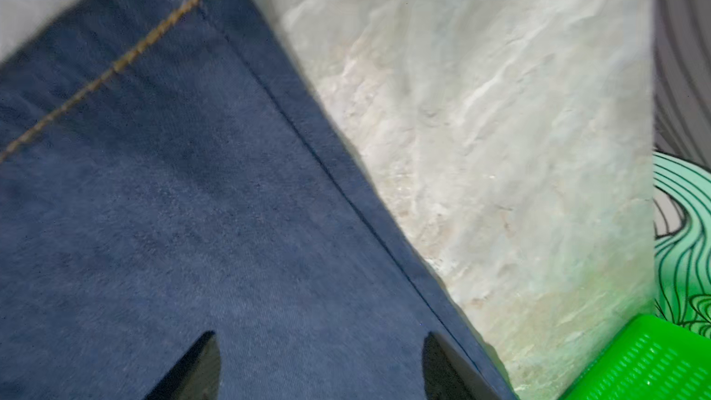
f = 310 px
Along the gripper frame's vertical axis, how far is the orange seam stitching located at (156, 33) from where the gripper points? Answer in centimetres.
up by 8.0cm

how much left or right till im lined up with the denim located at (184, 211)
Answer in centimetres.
left by 4.8cm

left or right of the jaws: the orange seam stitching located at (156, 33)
left

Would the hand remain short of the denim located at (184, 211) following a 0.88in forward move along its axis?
yep

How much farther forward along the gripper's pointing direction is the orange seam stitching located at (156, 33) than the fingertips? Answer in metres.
around 0.035m

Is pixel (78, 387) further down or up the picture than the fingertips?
down

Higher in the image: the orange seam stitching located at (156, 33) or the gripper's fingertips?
the orange seam stitching located at (156, 33)

